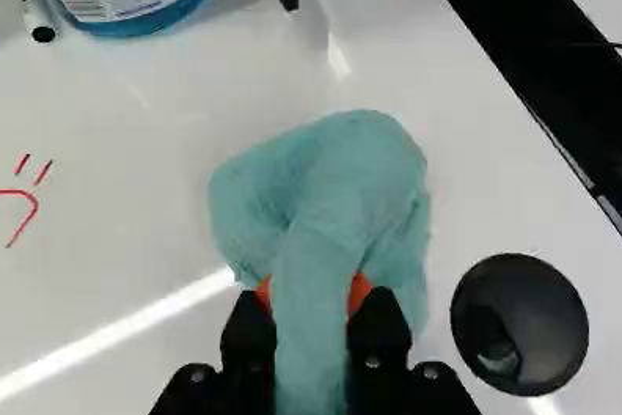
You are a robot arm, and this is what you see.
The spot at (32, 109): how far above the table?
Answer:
0.0 cm
